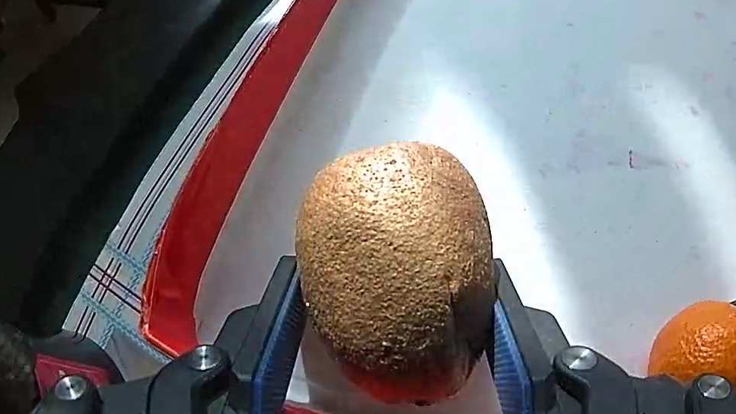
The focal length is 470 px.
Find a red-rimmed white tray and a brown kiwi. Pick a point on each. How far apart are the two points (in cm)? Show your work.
Red-rimmed white tray: at (538, 2), depth ≈ 18.5 cm
Brown kiwi: at (394, 249), depth ≈ 9.3 cm
Difference in the image plane ≈ 10.2 cm
Depth difference = 18.5 − 9.3 = 9.2 cm
Distance = √(difference in the image plane² + depth difference²) = √(10.2² + 9.2²) = 13.7 cm
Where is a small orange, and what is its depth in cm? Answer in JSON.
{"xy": [711, 335], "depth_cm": 9.3}
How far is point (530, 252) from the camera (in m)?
0.136
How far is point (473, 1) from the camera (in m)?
0.184
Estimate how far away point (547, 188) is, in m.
0.145
